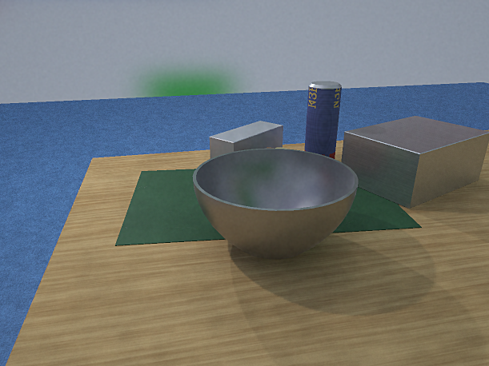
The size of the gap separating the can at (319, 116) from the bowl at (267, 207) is 16.5cm.
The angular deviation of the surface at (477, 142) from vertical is 0°.
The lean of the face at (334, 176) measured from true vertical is 12°.
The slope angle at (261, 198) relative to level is 51°.
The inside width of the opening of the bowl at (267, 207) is 16.7cm.
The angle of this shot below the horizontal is 23°.
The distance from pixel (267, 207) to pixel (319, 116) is 21.7cm.
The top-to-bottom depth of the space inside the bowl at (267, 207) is 7.8cm.
